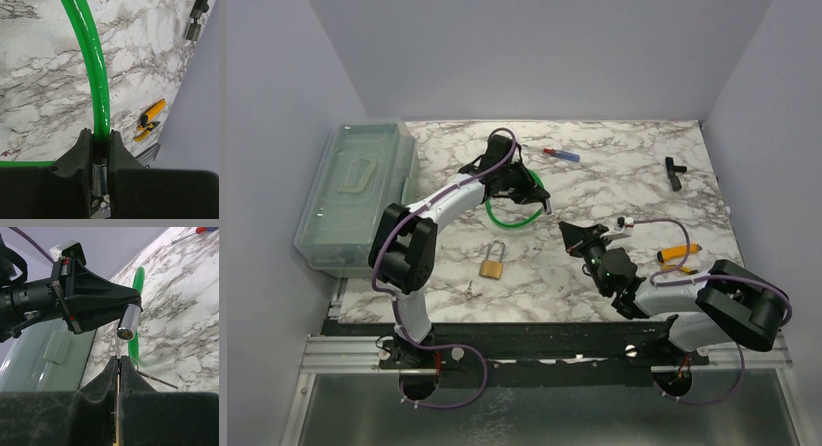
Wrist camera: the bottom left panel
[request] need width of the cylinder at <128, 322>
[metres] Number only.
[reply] 0.020
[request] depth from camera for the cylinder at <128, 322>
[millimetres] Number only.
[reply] 199
